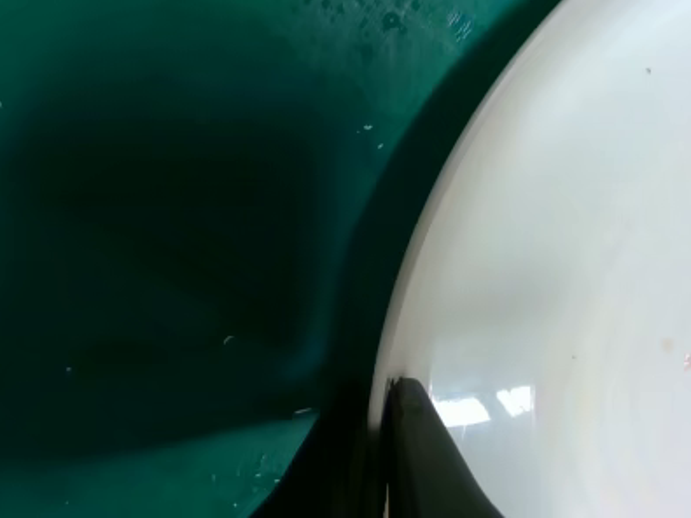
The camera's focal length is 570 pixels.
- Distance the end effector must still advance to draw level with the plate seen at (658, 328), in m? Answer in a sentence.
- The approach-axis offset between the TCP and the plate seen at (658, 328) is 0.016 metres.
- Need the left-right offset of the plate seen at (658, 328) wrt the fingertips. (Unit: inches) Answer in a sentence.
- The left-right offset of the plate seen at (658, 328) with respect to the end effector is 2.1 inches to the right.
